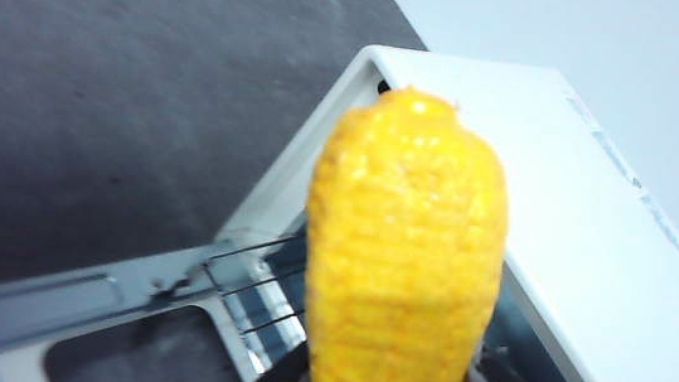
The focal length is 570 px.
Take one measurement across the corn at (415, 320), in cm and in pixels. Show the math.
True size ~ 3.2 cm
Opposite edges: (308, 316), (487, 323)
Size in the image = sqrt((487 - 308)**2 + (323 - 316)**2) = 179 px
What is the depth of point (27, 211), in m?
0.332
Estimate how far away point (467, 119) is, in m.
0.278
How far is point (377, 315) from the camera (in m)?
0.095
